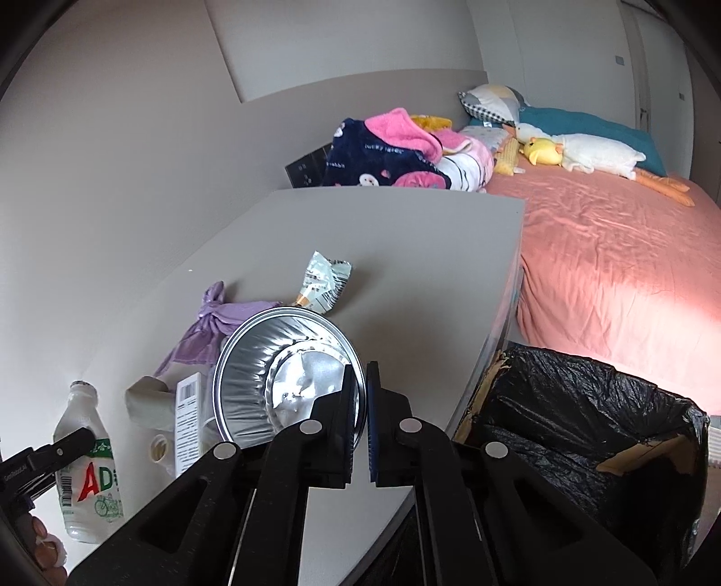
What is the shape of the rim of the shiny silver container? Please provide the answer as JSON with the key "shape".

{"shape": "round"}

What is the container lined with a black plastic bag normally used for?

It is normally used for collecting rubbish.

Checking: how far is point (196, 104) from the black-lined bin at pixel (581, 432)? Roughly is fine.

787 mm

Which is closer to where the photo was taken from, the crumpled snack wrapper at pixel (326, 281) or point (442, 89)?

The crumpled snack wrapper at pixel (326, 281)

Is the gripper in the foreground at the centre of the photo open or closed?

Almost fully closed

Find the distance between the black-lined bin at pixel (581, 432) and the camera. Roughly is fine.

239 mm

